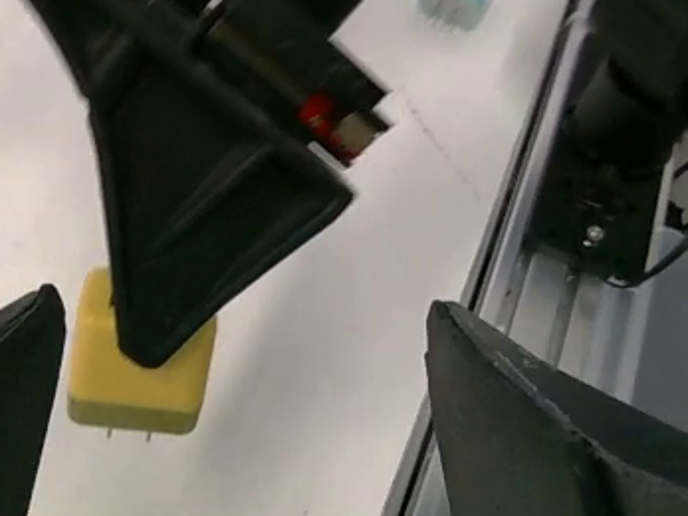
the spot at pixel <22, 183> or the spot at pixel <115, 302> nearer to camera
the spot at pixel <115, 302>
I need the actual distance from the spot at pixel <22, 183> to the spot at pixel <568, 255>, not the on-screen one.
31.6 cm
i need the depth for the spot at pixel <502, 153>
50.0 cm
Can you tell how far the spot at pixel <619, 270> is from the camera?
45.1 cm
